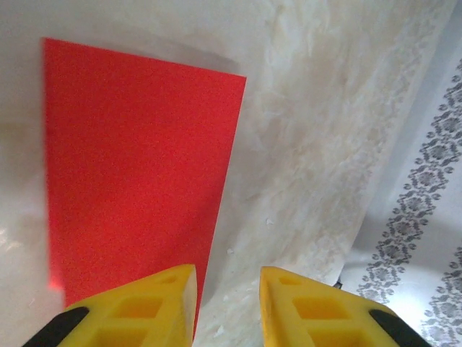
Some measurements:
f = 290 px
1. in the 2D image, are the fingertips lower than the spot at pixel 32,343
No.
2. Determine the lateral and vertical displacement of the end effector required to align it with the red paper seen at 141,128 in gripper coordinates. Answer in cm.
It's 3.8 cm to the left and 3.7 cm up in the gripper's frame.
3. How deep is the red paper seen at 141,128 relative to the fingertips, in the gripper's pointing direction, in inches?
About 2.0 in along the axis.
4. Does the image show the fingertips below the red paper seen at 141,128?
Yes.
